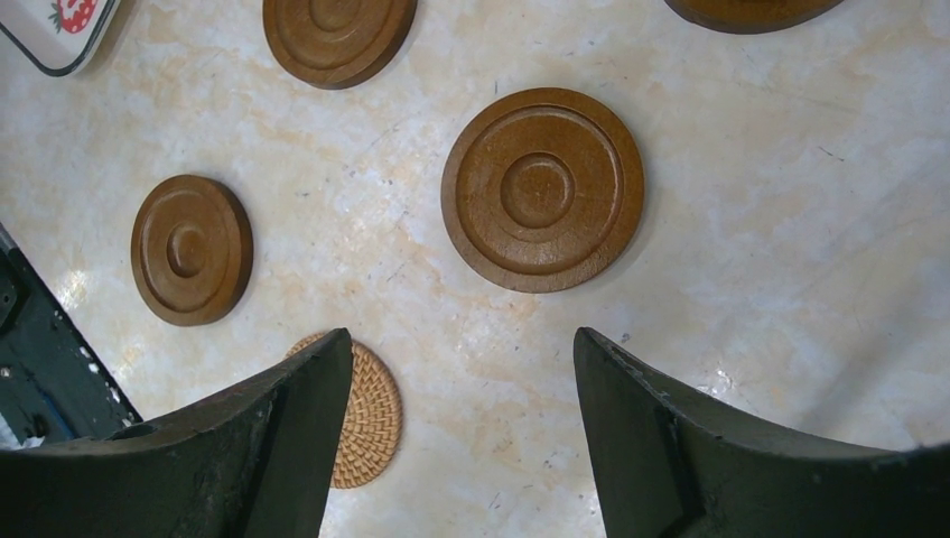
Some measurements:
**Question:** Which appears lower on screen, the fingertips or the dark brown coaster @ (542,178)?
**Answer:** The fingertips

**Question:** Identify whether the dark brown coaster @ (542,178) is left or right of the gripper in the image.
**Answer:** Right

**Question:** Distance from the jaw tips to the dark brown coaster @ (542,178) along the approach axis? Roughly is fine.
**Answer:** About 0.13 m

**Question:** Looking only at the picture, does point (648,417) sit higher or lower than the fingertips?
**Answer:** Lower

